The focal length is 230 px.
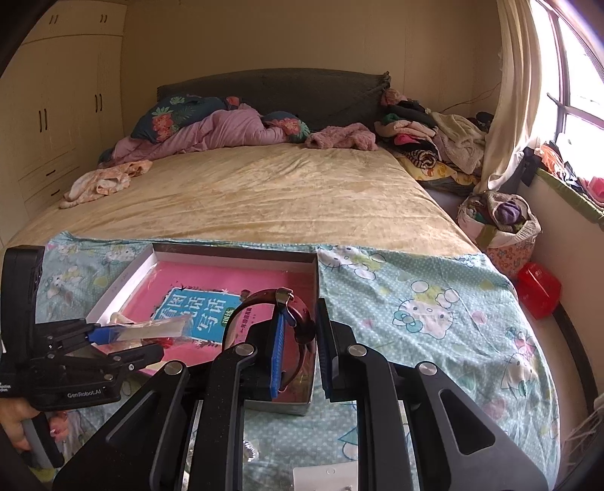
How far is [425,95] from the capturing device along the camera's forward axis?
5.133 feet

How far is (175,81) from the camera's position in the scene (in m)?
1.665

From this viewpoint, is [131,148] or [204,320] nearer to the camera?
[204,320]

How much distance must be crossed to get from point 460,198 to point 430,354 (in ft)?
4.796

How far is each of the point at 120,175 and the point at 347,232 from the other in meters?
1.052

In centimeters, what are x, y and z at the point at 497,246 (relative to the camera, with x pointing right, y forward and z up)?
(108.0, 92.3, 0.8)

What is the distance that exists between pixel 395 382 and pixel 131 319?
34.0 cm

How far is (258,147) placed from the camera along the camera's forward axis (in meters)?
1.265

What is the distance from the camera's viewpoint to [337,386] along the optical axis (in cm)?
6.4

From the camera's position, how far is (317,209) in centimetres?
56.9

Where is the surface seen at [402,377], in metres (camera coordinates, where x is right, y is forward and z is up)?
(0.035, 0.064, -0.044)

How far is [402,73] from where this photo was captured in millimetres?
1505

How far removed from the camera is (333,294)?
1.076 feet

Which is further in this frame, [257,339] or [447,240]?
[447,240]

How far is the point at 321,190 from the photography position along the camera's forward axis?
2.215 ft

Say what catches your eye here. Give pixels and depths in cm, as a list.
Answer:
- wristwatch (298, 321): 11.3 cm
- bed (264, 189): 66.3 cm
- mint cartoon-cat print sheet (415, 302): 31.1 cm

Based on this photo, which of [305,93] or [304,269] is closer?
[304,269]

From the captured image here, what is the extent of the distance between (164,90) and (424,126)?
2327 millimetres
